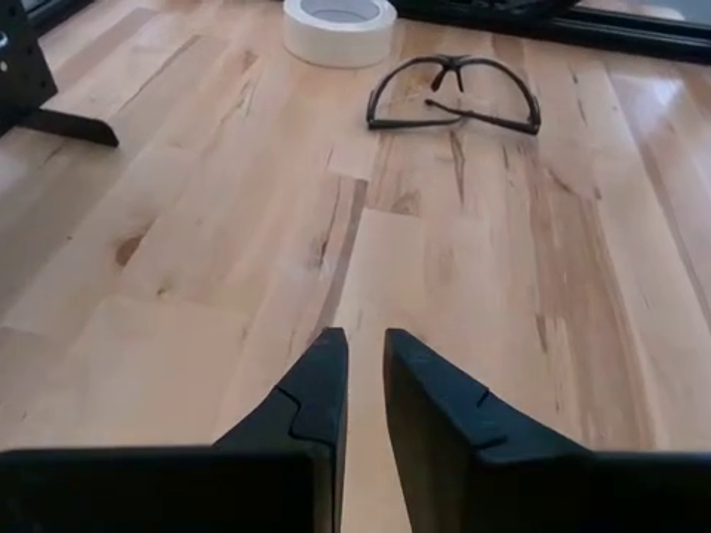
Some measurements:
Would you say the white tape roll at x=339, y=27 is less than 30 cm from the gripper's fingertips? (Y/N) N
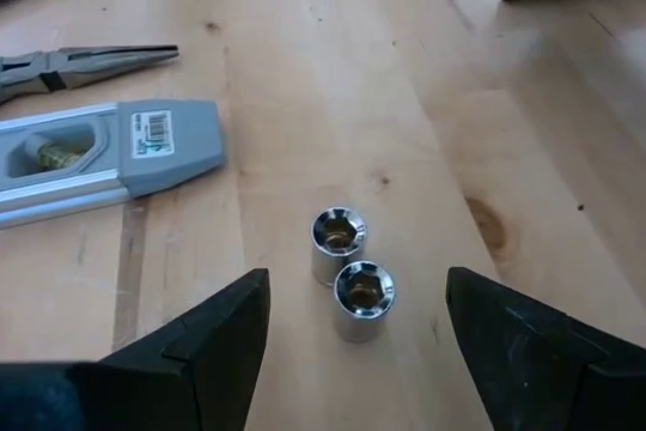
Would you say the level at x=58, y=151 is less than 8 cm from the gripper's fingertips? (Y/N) N
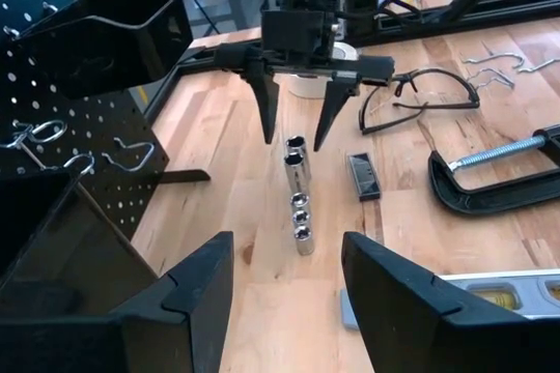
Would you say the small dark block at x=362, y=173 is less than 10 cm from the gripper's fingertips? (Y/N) N
